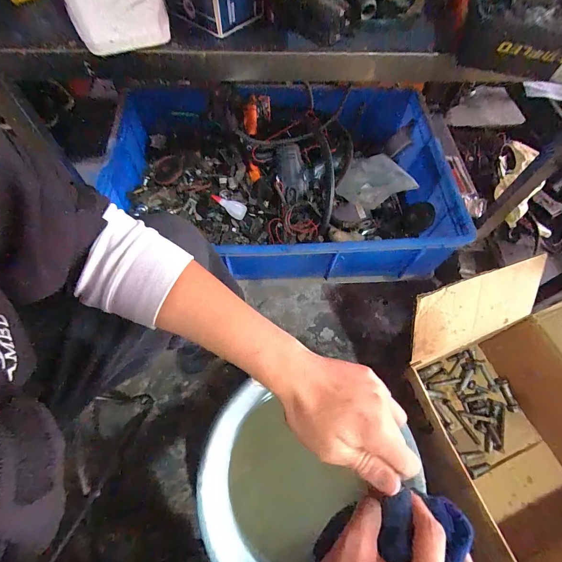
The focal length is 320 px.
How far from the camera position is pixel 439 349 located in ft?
2.120

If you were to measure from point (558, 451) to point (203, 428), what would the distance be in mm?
804

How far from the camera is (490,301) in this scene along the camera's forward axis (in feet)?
2.058

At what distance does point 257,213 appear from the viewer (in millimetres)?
717

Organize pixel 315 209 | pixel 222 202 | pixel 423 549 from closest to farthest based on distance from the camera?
pixel 423 549, pixel 315 209, pixel 222 202

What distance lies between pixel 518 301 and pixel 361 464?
0.578m

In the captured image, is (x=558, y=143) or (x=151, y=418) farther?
(x=151, y=418)

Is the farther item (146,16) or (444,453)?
(444,453)

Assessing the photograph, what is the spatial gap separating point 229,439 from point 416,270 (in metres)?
0.518

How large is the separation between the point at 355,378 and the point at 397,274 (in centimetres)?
46.8

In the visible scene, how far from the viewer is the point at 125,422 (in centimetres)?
76.8

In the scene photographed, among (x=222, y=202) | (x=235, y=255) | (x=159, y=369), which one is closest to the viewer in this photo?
(x=235, y=255)

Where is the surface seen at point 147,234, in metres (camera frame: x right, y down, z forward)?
(-0.130, -0.046, 0.312)

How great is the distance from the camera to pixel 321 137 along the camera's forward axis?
70.7 cm

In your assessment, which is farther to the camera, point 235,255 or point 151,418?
point 151,418

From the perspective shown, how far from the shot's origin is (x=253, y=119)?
2.421ft

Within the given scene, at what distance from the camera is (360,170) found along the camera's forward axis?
2.212 feet

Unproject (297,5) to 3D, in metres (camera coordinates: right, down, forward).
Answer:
(0.018, -0.322, 0.361)

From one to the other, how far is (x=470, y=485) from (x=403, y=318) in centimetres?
40.3

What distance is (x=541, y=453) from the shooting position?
0.762 meters

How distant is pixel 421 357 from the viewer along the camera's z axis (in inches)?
25.26

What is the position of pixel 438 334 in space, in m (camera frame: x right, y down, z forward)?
(0.293, 0.097, 0.613)

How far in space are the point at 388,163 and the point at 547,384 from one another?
62.9cm
